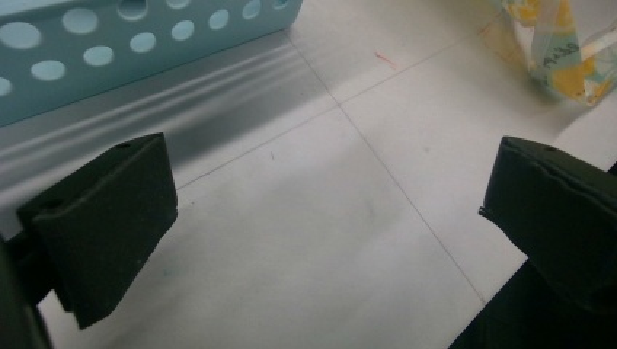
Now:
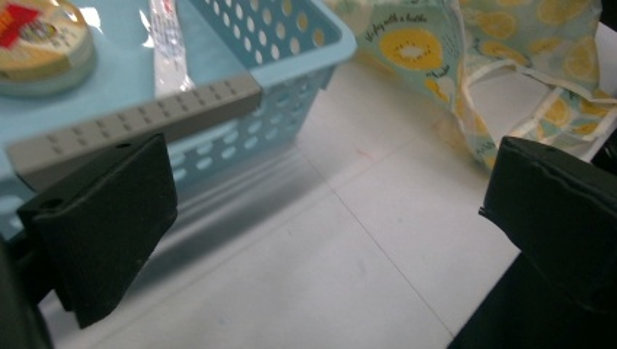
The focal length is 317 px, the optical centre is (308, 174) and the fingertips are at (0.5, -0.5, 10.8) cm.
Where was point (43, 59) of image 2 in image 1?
out of view
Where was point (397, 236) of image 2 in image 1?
[422, 170]
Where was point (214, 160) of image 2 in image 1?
[159, 39]
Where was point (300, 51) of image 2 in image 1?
out of view
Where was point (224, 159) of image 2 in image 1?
[177, 40]
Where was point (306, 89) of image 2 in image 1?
out of view
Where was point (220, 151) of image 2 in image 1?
[169, 25]
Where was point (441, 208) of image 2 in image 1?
[483, 138]
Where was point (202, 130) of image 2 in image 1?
out of view
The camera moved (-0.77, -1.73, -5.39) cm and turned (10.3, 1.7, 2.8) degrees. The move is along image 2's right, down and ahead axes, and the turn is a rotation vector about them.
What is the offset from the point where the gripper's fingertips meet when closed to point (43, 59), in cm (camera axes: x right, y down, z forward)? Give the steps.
Same point in image 1: out of view, so can't triangulate
Estimated depth ≈ 17.5 cm
Right of the camera ≈ -14.8 cm
Down from the camera ≈ -6.4 cm
Offset = (right, down, depth) − fingertips = (-14.8, -6.4, 17.5) − (0.5, -0.5, 10.8) = (-15.3, -5.9, 6.7) cm
Between the fingers? no
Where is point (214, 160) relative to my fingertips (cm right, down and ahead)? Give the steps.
Same point in image 1: (159, 39)
Lens distortion: small
Corrected for the turn = (159, 39) rotated by (-10.3, -1.7, -2.8) degrees = (151, 108)
Disparity in x = 151 − 214 = -63 px
Pixels from centre = 151 − 308 = -157 px
Depth = (focal length × move right − pixels from centre × move ahead) / disparity = (317 × (-0.77) − (-157) × (-5.39)) / (-63) = (-244.09 − 846.23) / (-63) = -1090.32 / (-63) = 17.3 cm
Right of the camera = (x − centre x) × depth / focal length = (214 − 308) × 17.3 / 317 = -5.1 cm
Down from the camera = (y − centre y) × depth / focal length = (160 − 174) × 17.3 / 317 = -0.8 cm
Offset = (right, down, depth) − fingertips = (-5.1, -0.8, 17.3) − (0.5, -0.5, 10.8) = (-5.6, -0.3, 6.5) cm
Between the fingers? no
